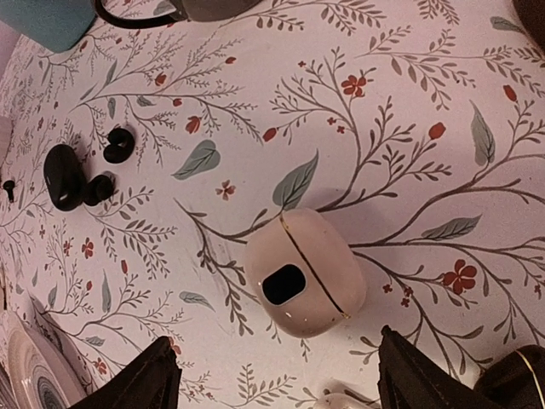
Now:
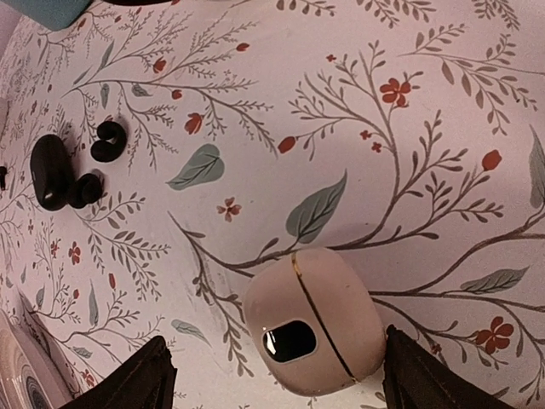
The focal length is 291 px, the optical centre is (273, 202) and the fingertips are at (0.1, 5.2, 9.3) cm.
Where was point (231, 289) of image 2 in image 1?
[231, 256]
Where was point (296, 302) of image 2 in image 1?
[286, 250]
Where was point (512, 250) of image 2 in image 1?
[463, 202]
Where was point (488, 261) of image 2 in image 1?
[443, 212]
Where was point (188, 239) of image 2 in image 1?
[192, 219]
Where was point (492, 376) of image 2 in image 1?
[465, 315]
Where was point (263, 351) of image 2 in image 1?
[262, 297]
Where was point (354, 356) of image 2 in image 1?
[339, 293]
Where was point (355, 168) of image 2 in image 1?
[325, 147]
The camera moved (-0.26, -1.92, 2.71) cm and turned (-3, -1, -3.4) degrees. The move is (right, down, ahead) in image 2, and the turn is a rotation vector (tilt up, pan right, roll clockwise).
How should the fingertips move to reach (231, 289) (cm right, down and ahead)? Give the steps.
Match in image 1: (231, 256)
Lens distortion: small
With the camera's turn undone = (231, 256) rotated by (3, 1, 3.4) degrees = (234, 238)
Disparity in y = 238 - 289 = -51 px
Pixels from centre = 238 - 202 = 36 px
Depth = (focal length · move down - pixels from centre · move ahead) / disparity = (291 · (-1.92) - 36 · 2.71) / (-51) = (-558.72 - 97.56) / (-51) = -656.28 / (-51) = 12.9 cm
Right of the camera = (x - centre x) · depth / focal length = (231 - 273) · 12.9 / 291 = -1.9 cm
Down from the camera = (y - centre y) · depth / focal length = (289 - 202) · 12.9 / 291 = 3.9 cm
From the fingertips = (right, down, depth) - fingertips = (-1.9, 3.9, 12.9) - (0.1, 5.2, 9.3) = (-2.0, -1.3, 3.6) cm
Between the fingers? no
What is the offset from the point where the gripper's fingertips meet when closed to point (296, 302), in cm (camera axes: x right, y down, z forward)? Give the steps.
Match in image 1: (286, 250)
Lens distortion: small
With the camera's turn undone = (286, 250) rotated by (3, 1, 3.4) degrees = (289, 235)
Disparity in y = 235 - 302 = -67 px
Pixels from centre = 235 - 202 = 33 px
Depth = (focal length · move down - pixels from centre · move ahead) / disparity = (291 · (-1.92) - 33 · 2.71) / (-67) = (-558.72 - 89.43) / (-67) = -648.15 / (-67) = 9.7 cm
Right of the camera ≈ 0.8 cm
Down from the camera ≈ 3.5 cm
From the fingertips = (right, down, depth) - fingertips = (0.8, 3.5, 9.7) - (0.1, 5.2, 9.3) = (0.7, -1.7, 0.4) cm
Between the fingers? maybe
